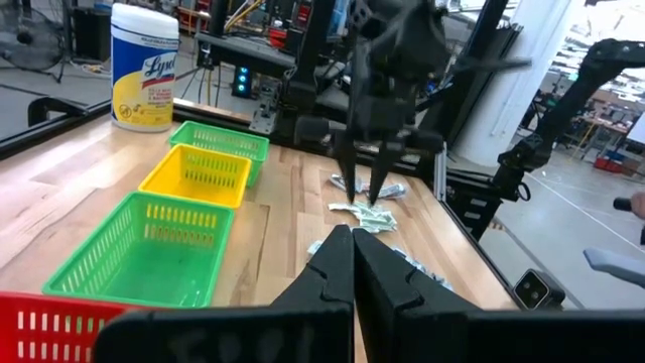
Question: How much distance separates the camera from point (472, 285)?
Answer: The z-distance from the camera to point (472, 285) is 51.1 centimeters.

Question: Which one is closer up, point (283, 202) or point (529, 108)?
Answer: Looking at point (283, 202) and point (529, 108), the camera sits closer to point (283, 202).

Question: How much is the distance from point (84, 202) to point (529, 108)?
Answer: In the real scene, point (84, 202) and point (529, 108) are separated by 452.5 centimeters, point to point.

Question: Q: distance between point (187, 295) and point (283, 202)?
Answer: The distance from point (187, 295) to point (283, 202) is 26.8 centimeters.

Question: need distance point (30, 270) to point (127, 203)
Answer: The segment joining point (30, 270) and point (127, 203) has a length of 10.9 centimeters.

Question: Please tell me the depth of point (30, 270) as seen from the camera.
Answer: From where the picture was taken, point (30, 270) is about 33.1 centimeters away.

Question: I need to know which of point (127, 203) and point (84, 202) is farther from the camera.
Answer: Comparing point (84, 202) and point (127, 203), the more distant object is point (84, 202).

